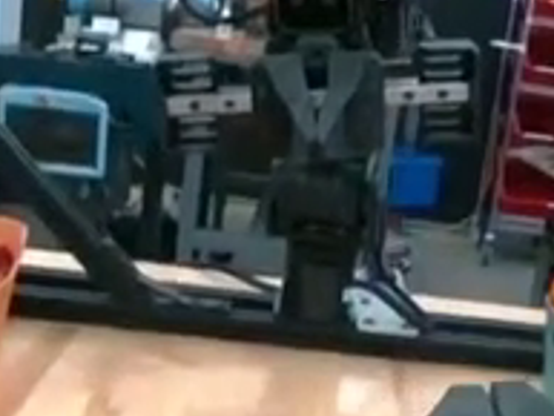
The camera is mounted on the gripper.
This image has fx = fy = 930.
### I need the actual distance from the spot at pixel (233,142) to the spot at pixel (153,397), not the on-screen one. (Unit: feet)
Roughly 0.6 feet in a straight line.

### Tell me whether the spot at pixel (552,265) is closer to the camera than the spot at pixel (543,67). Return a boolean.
True

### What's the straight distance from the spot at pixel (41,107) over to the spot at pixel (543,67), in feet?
approx 8.1 feet

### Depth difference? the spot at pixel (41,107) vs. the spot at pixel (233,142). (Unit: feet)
Around 7.1 feet, I think.

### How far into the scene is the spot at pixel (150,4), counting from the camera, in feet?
About 9.1 feet.

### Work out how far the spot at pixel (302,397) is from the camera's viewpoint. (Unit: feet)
Close to 2.0 feet.

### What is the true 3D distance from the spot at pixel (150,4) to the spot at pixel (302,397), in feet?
~7.5 feet

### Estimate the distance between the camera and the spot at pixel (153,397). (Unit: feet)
Maybe 2.0 feet.

